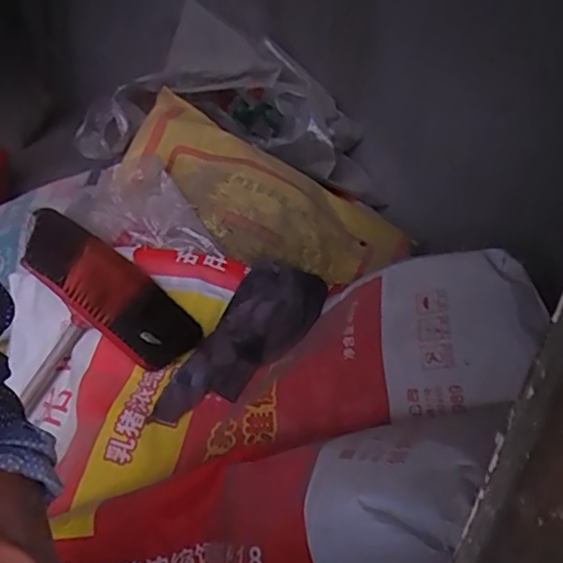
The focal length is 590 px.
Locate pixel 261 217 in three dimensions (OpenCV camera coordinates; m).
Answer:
(-0.033, -0.105, 0.966)

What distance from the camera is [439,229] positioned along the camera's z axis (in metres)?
1.165

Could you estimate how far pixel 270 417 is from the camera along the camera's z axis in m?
0.830

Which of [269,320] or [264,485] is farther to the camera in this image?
[269,320]

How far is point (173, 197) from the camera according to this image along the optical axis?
0.961 meters

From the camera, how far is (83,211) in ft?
3.255

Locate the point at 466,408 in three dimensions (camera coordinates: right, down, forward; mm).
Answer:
(225, 155, 716)

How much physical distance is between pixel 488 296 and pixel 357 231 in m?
0.316

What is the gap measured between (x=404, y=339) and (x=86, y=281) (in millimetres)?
480

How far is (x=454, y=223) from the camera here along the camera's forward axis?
1.121 metres

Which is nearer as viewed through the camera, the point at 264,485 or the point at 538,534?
the point at 538,534

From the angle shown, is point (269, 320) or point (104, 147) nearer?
point (269, 320)

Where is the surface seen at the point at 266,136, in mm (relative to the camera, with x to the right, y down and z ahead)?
(-29, -279, 1135)

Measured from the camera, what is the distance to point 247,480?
0.655m

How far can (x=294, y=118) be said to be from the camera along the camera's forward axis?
3.500ft

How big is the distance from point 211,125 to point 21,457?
29.93 inches

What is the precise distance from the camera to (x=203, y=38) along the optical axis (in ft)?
3.788

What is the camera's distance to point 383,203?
1.203 meters

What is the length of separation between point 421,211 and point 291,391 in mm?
517

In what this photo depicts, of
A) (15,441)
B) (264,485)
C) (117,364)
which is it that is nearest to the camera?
(15,441)

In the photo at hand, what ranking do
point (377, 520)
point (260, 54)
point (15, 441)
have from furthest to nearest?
point (260, 54) → point (377, 520) → point (15, 441)

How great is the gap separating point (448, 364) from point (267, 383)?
0.259 m

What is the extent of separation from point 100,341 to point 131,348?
0.076m
